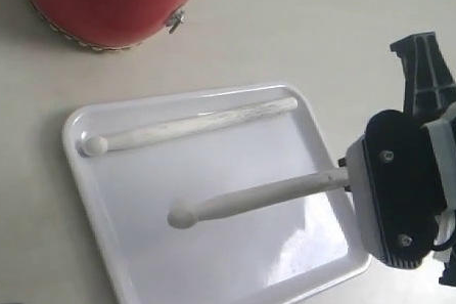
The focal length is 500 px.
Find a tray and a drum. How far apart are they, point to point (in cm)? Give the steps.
Tray: pixel (195, 285), depth: about 38.3 cm
Drum: pixel (104, 16), depth: about 36.3 cm
Difference across the image: about 20.7 cm
Depth difference = 38.3 - 36.3 = 2.0 cm
Distance = sqrt(difference across the image^2 + depth difference^2) = sqrt(20.7^2 + 2.0^2) = 20.8 cm
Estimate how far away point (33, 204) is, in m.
0.347
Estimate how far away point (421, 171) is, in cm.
25.2
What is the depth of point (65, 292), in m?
0.337
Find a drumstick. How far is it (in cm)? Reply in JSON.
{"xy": [163, 131], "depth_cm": 40.7}
